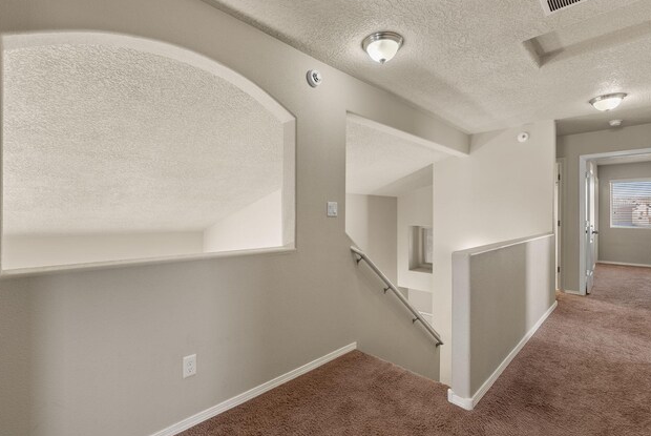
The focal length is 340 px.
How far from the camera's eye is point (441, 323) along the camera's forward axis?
5.28 m

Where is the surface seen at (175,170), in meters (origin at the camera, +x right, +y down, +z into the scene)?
(-1.44, -0.46, 3.28)

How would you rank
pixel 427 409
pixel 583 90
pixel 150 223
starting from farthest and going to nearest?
pixel 150 223
pixel 583 90
pixel 427 409

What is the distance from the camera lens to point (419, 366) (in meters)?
3.58

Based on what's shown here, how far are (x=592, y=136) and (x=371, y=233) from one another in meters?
3.58

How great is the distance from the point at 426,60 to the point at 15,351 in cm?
292

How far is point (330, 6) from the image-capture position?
194 centimetres

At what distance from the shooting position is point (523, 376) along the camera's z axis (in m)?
2.39

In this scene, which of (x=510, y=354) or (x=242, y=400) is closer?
(x=242, y=400)

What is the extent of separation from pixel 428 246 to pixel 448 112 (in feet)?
12.9

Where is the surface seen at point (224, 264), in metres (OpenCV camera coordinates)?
(-0.59, 0.27, 1.98)

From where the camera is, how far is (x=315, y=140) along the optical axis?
2.46 metres

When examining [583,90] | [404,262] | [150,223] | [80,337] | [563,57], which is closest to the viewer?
[80,337]

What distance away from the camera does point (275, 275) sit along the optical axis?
222cm

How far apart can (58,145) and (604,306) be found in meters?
5.86

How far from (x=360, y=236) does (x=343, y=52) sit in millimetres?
3965

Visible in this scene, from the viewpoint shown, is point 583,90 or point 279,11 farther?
point 583,90

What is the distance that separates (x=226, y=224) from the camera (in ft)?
17.0

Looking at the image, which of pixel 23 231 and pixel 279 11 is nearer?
pixel 279 11

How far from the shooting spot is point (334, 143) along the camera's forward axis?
2.60 metres

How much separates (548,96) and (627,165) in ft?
19.5

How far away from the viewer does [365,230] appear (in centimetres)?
615

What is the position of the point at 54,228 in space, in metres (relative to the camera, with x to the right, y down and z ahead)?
(-3.01, 0.12, 3.80)
